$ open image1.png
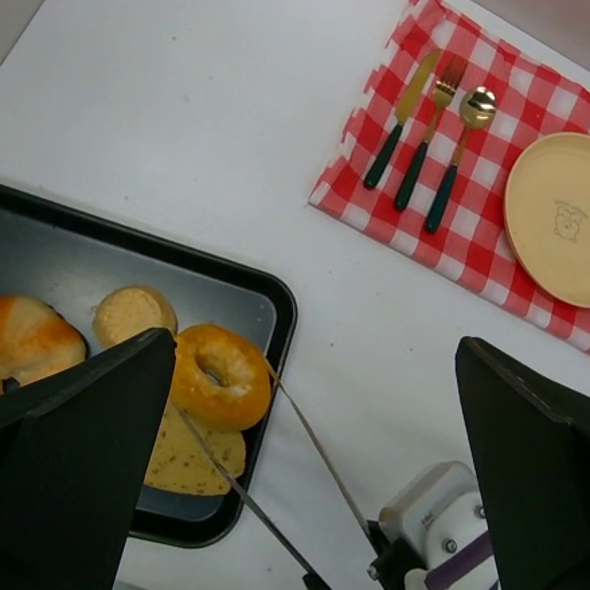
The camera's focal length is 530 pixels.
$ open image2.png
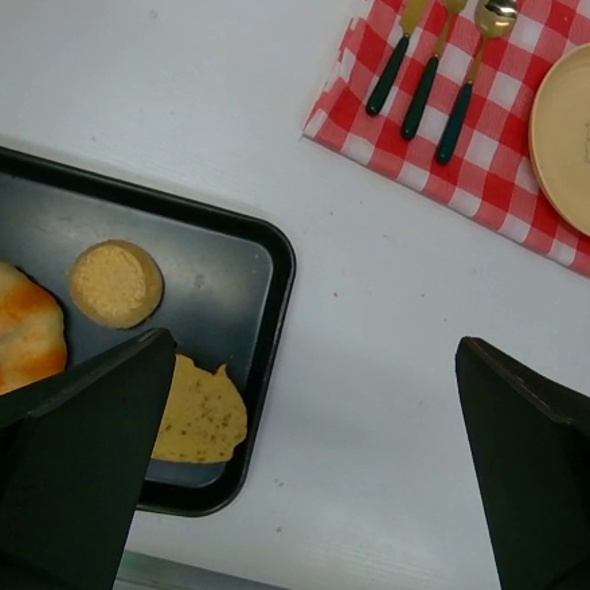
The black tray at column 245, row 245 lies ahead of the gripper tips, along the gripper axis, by 22.4 centimetres.
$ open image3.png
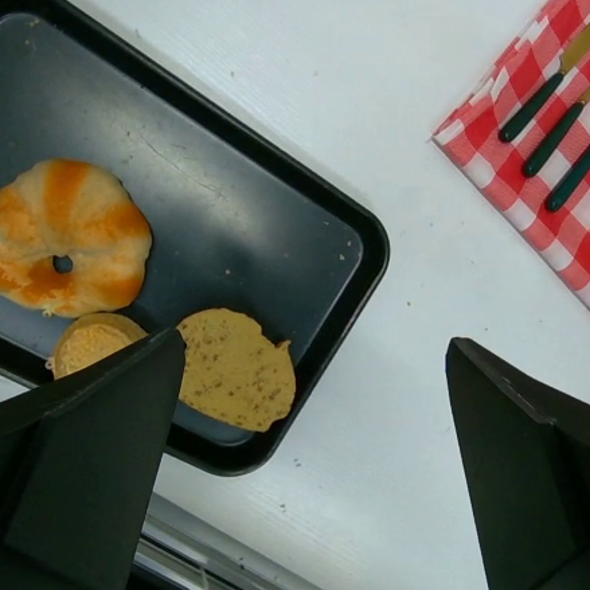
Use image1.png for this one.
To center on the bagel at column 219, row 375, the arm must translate left.
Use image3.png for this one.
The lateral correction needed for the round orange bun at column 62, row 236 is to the left.
